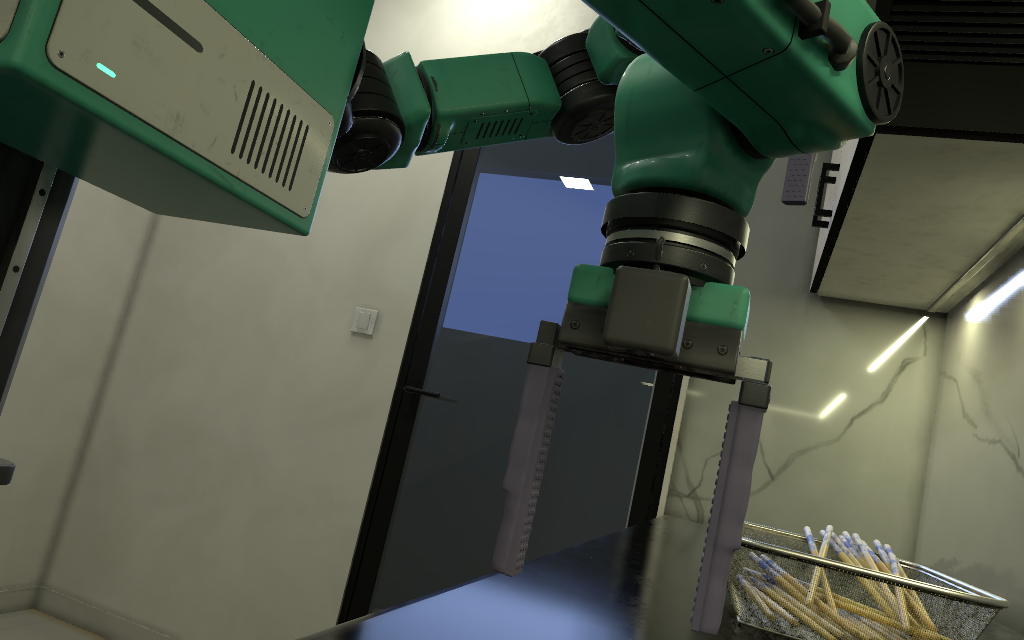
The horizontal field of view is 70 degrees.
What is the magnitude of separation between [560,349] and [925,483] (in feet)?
6.174

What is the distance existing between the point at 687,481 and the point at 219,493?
157.2 centimetres

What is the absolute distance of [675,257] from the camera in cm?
32.3

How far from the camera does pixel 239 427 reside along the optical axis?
100.18 inches

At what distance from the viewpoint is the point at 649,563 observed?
3.156 feet

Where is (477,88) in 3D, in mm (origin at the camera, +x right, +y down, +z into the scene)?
(-33, -220, 694)

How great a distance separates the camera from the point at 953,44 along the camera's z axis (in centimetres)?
88.9

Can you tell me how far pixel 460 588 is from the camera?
22.32 inches

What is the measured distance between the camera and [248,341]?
261.0 cm

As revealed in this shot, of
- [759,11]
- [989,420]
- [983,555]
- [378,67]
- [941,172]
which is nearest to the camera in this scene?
[759,11]

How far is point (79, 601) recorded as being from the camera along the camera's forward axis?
2579mm

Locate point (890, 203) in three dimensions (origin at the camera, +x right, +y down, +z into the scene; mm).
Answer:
(703, -216, 1359)

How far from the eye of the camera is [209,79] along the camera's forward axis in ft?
1.466

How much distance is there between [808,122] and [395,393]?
2.185 m

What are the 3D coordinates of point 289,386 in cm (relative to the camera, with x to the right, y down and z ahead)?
(-76.7, 22.9, 252.0)

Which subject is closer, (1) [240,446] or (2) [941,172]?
(2) [941,172]

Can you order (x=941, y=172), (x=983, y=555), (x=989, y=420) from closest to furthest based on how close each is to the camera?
1. (x=941, y=172)
2. (x=983, y=555)
3. (x=989, y=420)

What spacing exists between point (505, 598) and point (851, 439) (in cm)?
167.0

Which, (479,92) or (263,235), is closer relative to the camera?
(479,92)

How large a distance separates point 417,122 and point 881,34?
44.3 centimetres

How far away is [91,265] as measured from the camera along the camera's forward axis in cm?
263.9

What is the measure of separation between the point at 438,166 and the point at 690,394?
115.1cm

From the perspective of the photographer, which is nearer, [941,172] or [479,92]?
[479,92]
